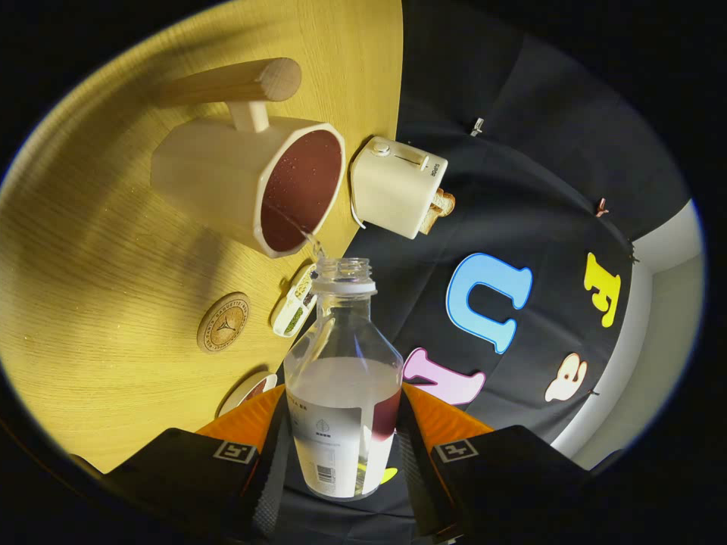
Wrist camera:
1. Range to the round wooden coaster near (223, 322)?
23.3 cm
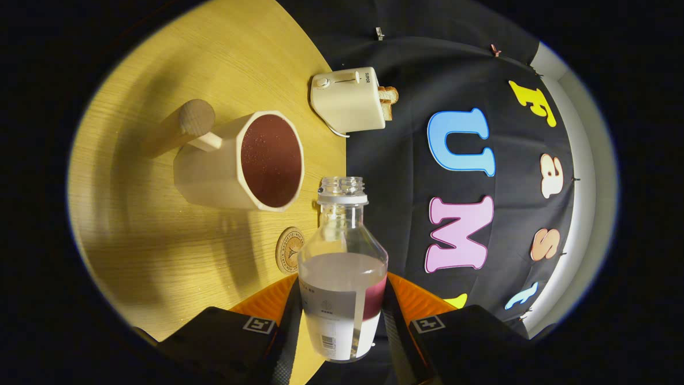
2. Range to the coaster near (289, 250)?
26.6 cm
